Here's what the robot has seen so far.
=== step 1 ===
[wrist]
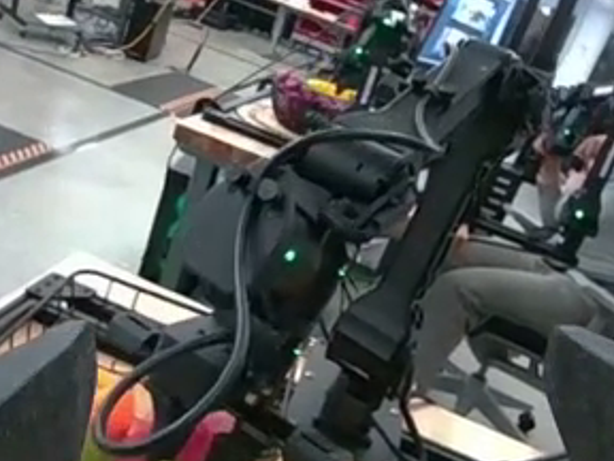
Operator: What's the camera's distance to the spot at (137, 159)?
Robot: About 380 cm.
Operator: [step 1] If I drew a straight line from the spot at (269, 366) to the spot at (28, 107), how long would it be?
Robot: 394 cm or so.
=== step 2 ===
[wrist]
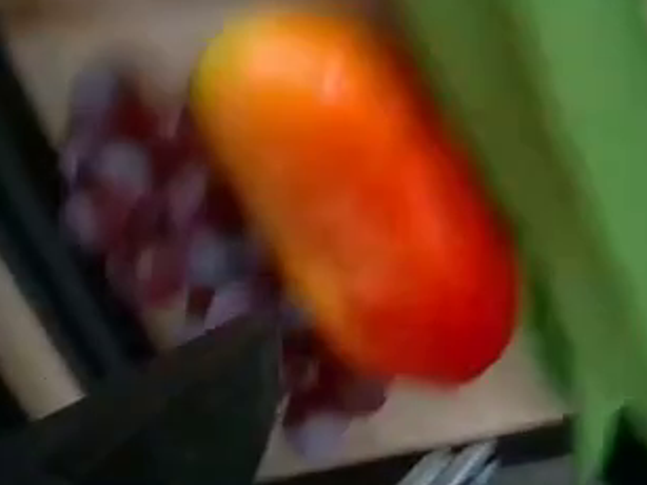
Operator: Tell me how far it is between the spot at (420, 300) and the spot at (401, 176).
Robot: Close to 3 cm.
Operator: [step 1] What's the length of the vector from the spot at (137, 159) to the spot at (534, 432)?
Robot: Straight line: 254 cm.
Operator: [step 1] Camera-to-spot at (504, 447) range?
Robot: I'd say 83 cm.
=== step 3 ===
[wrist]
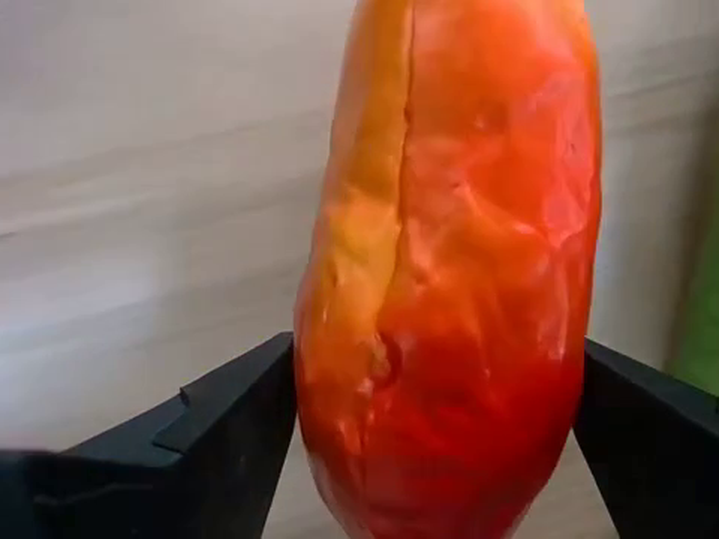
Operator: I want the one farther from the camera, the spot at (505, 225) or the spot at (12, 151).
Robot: The spot at (12, 151), by depth.
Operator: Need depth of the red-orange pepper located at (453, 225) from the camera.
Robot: 8 cm, roughly.
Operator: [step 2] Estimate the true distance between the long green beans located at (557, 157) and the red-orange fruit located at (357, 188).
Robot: The distance is about 5 cm.
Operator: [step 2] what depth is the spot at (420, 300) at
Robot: That's 17 cm.
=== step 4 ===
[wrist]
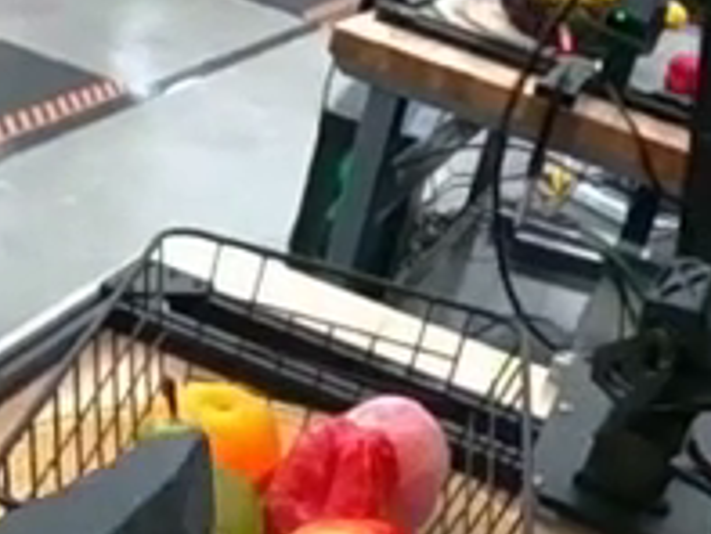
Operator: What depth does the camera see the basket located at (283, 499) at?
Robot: Its depth is about 59 cm.
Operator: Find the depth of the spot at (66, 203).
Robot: Looks like 292 cm.
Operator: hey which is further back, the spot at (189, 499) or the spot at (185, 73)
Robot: Farther: the spot at (185, 73)
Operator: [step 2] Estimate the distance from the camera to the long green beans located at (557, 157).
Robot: The camera is 16 cm from the long green beans located at (557, 157).
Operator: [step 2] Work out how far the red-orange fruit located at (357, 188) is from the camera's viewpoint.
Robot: 16 cm or so.
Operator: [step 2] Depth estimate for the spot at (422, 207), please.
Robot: Approximately 16 cm.
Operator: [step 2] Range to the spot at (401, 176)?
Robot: It's about 16 cm away.
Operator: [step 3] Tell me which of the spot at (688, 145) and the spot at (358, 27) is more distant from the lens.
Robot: My answer is the spot at (688, 145).
